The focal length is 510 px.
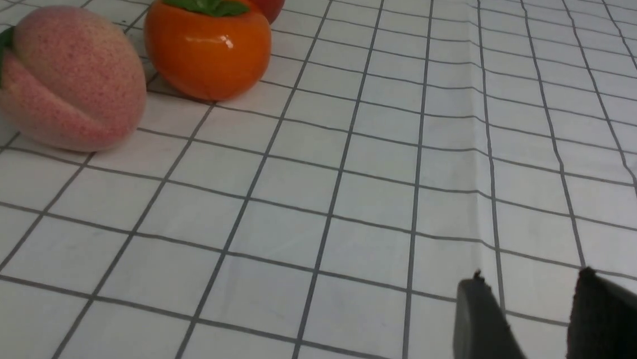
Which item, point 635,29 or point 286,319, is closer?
point 286,319

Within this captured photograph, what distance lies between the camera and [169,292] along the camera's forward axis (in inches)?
9.72

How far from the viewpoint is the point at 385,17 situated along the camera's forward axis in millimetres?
491

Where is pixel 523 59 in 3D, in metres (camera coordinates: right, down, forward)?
(0.184, -0.107, 0.456)

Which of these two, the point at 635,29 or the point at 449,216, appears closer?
the point at 449,216

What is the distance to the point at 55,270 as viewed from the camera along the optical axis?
0.250m

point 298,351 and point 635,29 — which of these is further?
point 635,29

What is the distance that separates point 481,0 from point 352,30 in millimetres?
169

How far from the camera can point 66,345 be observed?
22.3 cm

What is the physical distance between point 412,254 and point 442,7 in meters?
0.331

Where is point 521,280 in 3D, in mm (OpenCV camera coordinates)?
(109, 55, 272)

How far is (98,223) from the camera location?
0.275 meters

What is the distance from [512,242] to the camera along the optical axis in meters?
0.292

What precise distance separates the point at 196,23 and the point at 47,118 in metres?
0.104

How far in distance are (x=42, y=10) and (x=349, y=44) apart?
0.791ft

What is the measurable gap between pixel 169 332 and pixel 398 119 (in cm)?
21.9

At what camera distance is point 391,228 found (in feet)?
0.954

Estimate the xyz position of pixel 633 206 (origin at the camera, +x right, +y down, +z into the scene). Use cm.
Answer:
(20.3, 1.8, 32.5)

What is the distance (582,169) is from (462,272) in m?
0.141

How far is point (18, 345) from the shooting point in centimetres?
22.1

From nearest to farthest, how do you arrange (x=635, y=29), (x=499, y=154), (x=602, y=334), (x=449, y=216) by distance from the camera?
(x=602, y=334), (x=449, y=216), (x=499, y=154), (x=635, y=29)

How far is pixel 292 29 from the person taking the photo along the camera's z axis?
45.5 cm

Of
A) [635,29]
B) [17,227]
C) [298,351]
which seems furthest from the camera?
[635,29]
